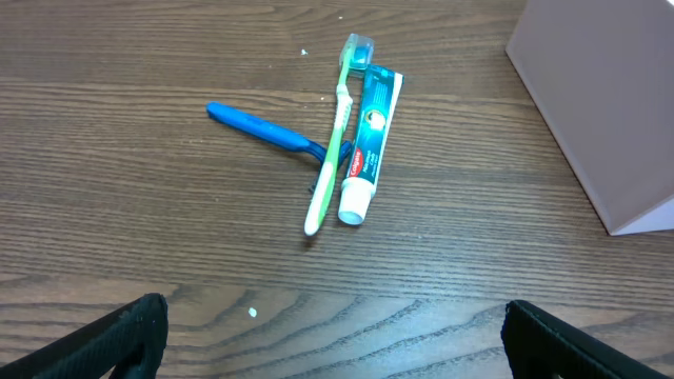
<question>If you faced the camera, which of your ears, right or left, would be farther from the blue handle?</question>
<answer>left</answer>
<question>From the camera's view, to sweep the blue handle away from the gripper, do you sweep to the right?</question>
<answer>no</answer>
